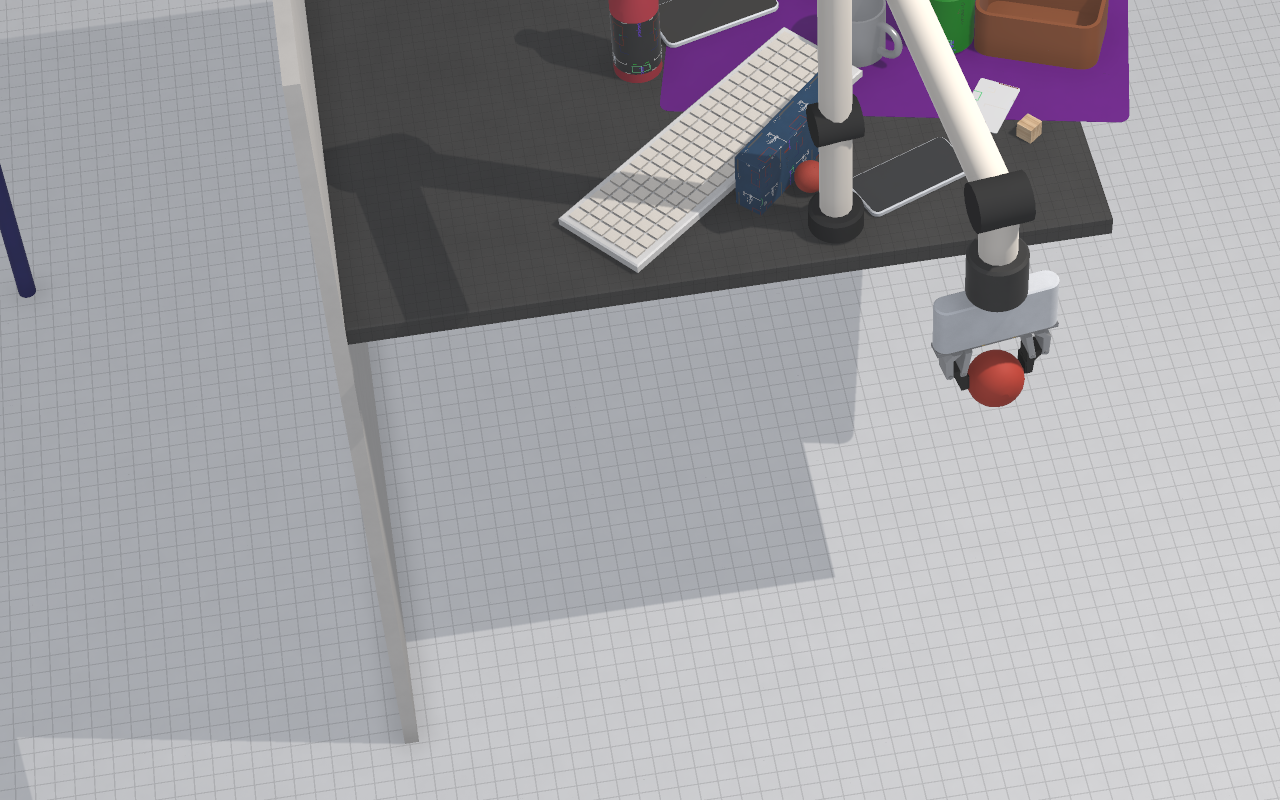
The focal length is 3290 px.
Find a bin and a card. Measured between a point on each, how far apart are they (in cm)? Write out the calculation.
Bin: at (1042, 31), depth: about 415.8 cm
Card: at (994, 101), depth: about 416.1 cm
Offset across the image: about 10.7 cm
Depth offset = 416.1 - 415.8 = 0.3 cm
Total distance = sqrt(offset across the image^2 + depth offset^2) = sqrt(10.7^2 + 0.3^2) = 10.7 cm
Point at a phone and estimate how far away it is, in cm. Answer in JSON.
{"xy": [707, 17], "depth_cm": 427.5}
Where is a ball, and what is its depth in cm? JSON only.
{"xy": [807, 176], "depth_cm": 404.7}
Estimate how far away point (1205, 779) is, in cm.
452.1
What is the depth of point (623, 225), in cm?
403.3
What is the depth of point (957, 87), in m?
3.320
